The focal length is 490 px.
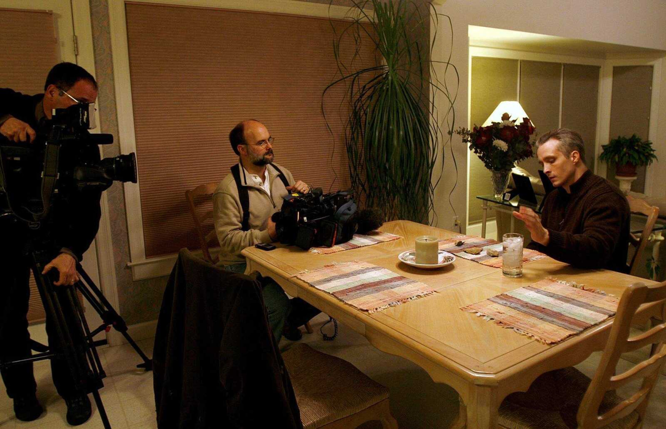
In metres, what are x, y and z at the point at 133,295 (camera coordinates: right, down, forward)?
(-1.21, 0.49, 2.99)

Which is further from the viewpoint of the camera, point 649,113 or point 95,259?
point 649,113

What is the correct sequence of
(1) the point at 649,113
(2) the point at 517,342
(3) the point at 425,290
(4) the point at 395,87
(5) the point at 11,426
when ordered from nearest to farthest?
(2) the point at 517,342 < (3) the point at 425,290 < (5) the point at 11,426 < (4) the point at 395,87 < (1) the point at 649,113

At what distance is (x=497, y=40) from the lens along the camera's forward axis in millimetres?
4277

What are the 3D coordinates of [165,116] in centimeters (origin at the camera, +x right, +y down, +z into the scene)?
(-99, -58, 291)

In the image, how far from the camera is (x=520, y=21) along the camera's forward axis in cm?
381

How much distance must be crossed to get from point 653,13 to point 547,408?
4.90 meters

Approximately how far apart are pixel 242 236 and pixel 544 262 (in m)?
1.36

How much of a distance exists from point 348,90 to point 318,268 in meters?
1.98

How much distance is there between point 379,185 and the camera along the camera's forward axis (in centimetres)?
347

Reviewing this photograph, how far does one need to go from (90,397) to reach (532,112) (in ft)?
14.5

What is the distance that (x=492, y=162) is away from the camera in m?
3.48

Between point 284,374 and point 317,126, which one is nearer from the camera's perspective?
point 284,374

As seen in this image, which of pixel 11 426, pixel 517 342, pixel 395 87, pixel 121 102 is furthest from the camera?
pixel 395 87

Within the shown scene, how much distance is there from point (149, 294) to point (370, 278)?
1.81m

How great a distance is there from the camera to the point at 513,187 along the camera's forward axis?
12.7ft

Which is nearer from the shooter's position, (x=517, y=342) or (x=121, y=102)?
(x=517, y=342)

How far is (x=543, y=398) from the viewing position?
1527 millimetres

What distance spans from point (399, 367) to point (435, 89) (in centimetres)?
200

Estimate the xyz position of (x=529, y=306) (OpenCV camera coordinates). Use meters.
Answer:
(0.59, 0.27, 1.47)

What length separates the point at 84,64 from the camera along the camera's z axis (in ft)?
8.63

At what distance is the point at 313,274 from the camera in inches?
72.9

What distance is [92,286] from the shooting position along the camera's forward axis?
7.38ft
